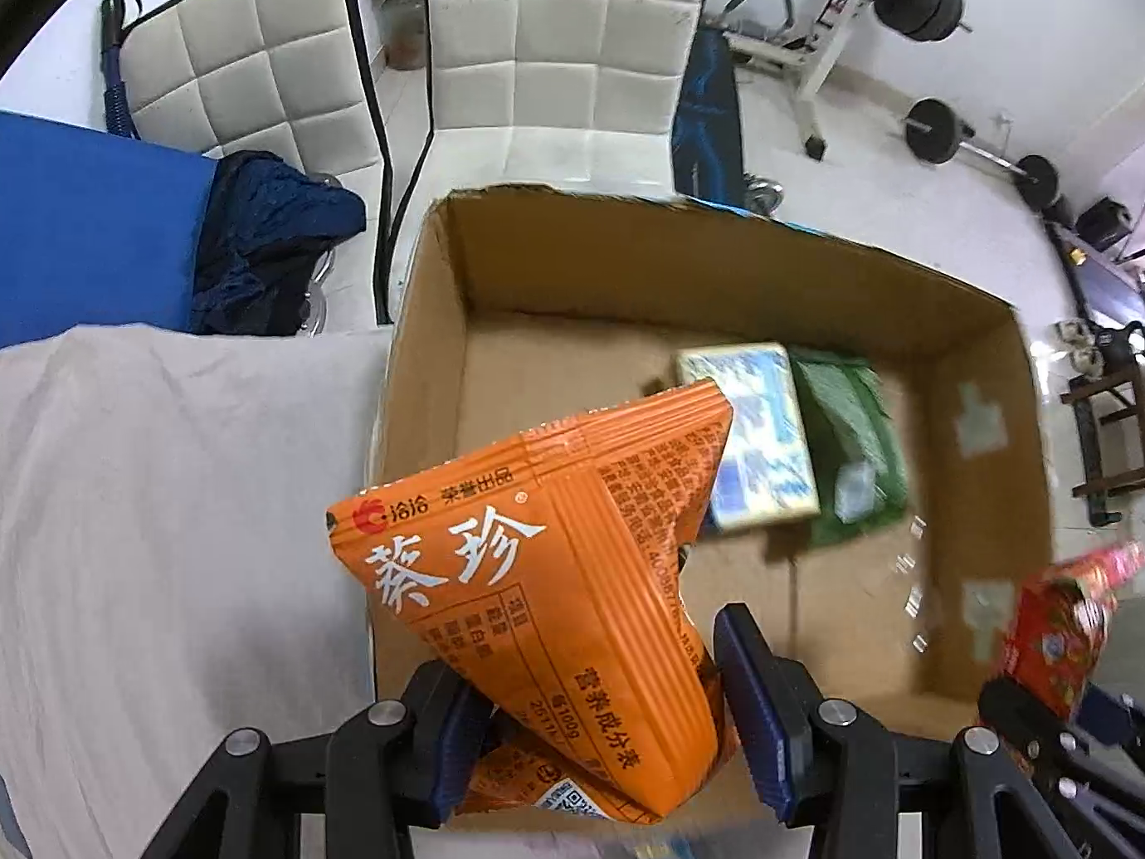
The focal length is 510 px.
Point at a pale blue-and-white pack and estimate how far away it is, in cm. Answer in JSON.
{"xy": [756, 433], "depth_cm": 24.9}
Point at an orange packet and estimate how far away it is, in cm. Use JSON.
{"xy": [554, 622], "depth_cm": 7.5}
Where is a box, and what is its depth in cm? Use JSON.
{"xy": [768, 264], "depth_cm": 22.7}
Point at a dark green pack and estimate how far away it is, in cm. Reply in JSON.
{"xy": [850, 449], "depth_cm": 25.5}
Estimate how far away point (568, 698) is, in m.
0.08
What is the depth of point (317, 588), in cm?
24.6
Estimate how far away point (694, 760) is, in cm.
8.2
